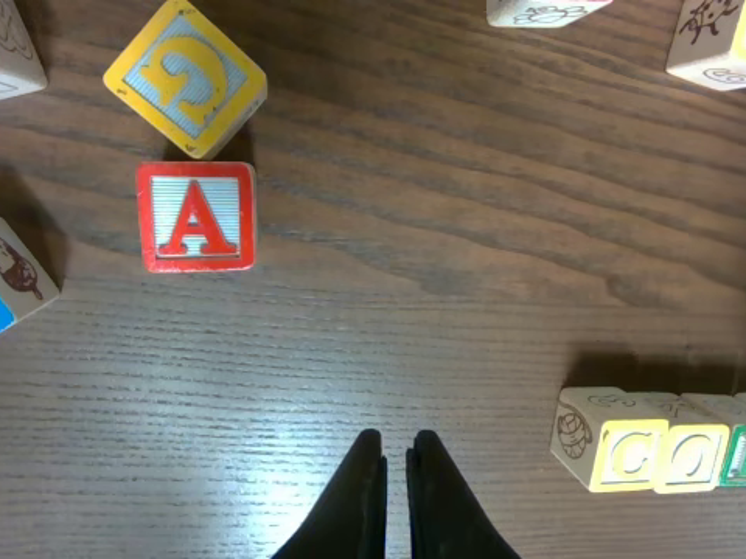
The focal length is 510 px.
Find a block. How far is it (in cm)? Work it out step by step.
Location: (184, 76)
Edges: (152, 124), (227, 37)
Apparent size = sqrt((227 - 152)^2 + (124 - 37)^2) = 115 px
Real size: about 3.0 cm
Distance from the camera = focal length * real size / apparent size = 510 * 3.0 / 115 = 13.3 cm
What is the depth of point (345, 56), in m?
0.167
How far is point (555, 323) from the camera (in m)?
0.207
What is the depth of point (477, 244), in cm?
19.2
